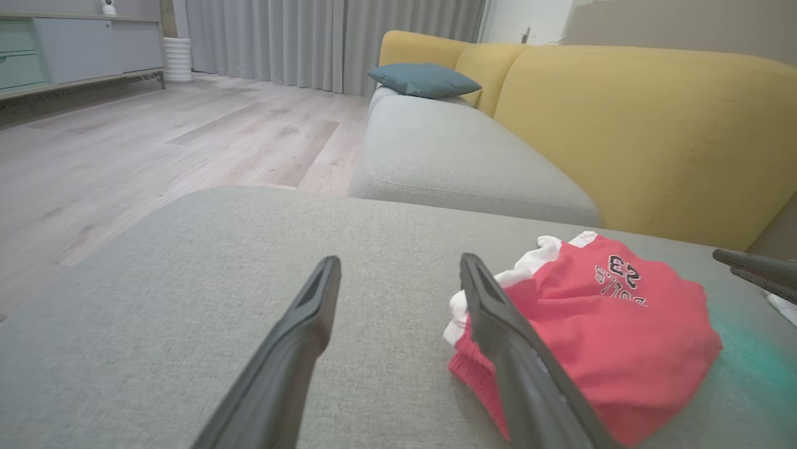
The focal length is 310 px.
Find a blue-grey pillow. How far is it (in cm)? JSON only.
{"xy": [424, 80], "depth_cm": 155.4}
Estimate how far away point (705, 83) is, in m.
0.526
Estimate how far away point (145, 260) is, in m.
0.277
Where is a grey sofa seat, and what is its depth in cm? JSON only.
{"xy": [461, 156], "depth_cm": 71.3}
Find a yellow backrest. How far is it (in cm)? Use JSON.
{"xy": [653, 124], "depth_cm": 60.9}
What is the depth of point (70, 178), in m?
1.051
